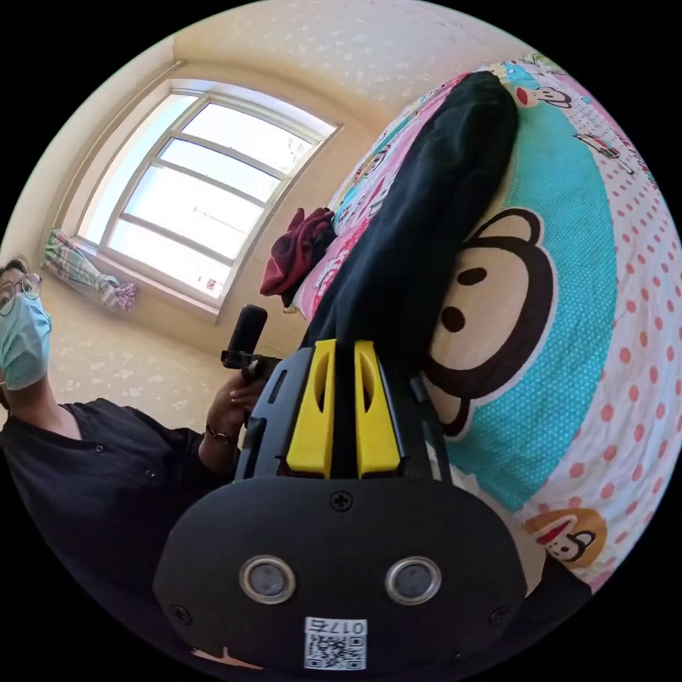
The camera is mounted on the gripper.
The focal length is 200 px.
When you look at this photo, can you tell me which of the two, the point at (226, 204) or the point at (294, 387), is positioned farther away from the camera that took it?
point at (226, 204)

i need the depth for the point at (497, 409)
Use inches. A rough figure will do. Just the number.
3

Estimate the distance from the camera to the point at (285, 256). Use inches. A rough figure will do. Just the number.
20

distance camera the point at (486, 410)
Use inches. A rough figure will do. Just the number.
4

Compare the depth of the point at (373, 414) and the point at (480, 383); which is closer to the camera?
point at (373, 414)

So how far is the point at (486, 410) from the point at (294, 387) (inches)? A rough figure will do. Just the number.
4

